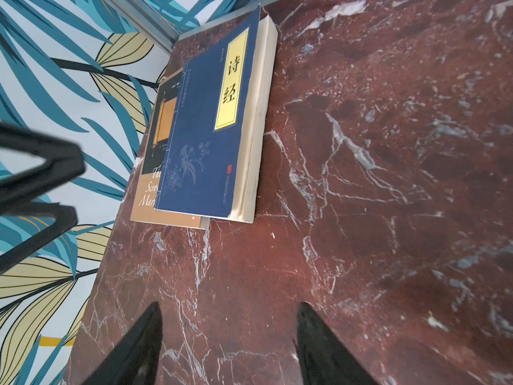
The overall length of the book at pixel (214, 150) works out to one hundred eighty-five millimetres.
